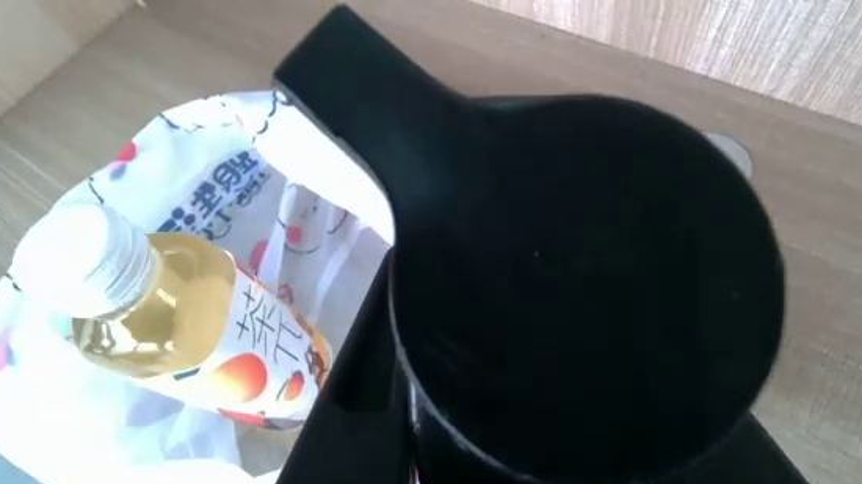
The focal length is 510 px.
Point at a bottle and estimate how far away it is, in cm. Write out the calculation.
Location: (181, 323)
Endpoints: (141, 381), (202, 239)
Size in the image = √((202 - 141)² + (381 - 239)²) = 155 px
Physical size ≈ 6.5 cm
Depth = focal length · physical size / size in the image = 510 · 6.5 / 155 = 21.4 cm
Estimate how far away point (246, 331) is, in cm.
23.4
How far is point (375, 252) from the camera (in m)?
0.36
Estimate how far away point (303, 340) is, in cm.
28.7
